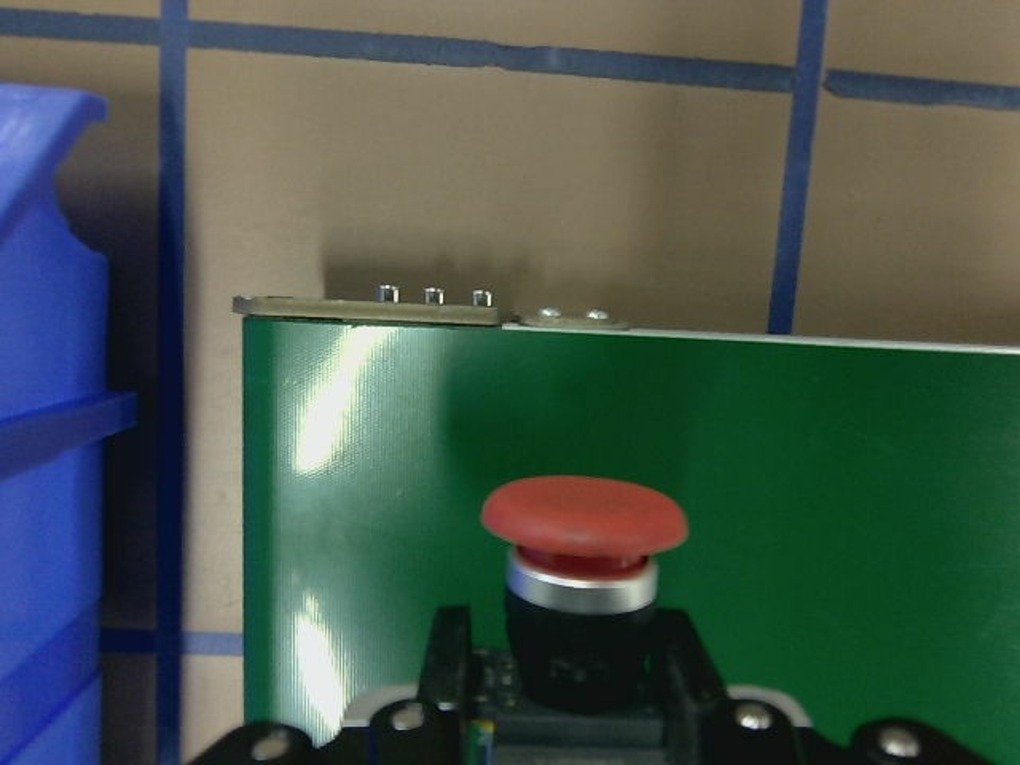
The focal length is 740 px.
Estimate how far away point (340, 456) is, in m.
0.224
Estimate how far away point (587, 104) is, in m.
0.280
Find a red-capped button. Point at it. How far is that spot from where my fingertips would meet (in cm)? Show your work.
Where the fingertips would meet: at (571, 650), depth ≈ 16.0 cm
Red-capped button: at (579, 517), depth ≈ 13.2 cm
Forward = object depth − fingertip depth = 13.2 − 16.0 = -2.8 cm
Right of the fingertips ≈ -0.1 cm
Down from the fingertips ≈ -3.4 cm
Total distance = √(forward² + right² + down²) = √((-2.8)² + (-0.1)² + (-3.4)²) = 4.4 cm
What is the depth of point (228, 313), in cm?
28.6
